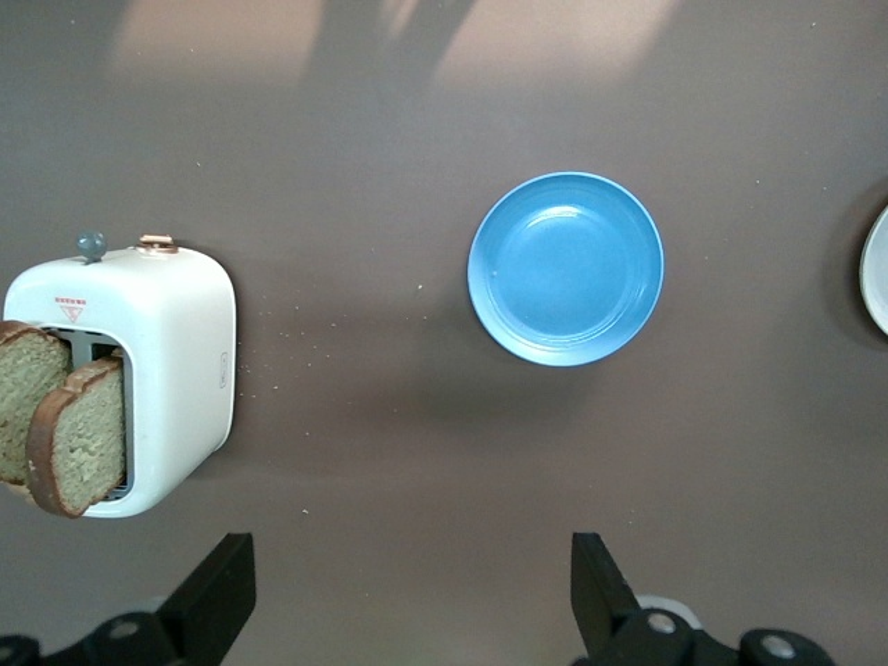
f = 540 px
Does a forward move of 67 centimetres take the gripper's fingertips past the white toaster at pixel (164,376)? Write 1 for yes and 0 for no.
1
To bring the blue plate at pixel (565,268) to the white toaster at pixel (164,376), should the robot move it toward the left or the right side of the image?
Left
Which way in the image, up or down, should the robot move the white toaster at pixel (164,376) to put it at the blue plate at pixel (565,268)?
Up
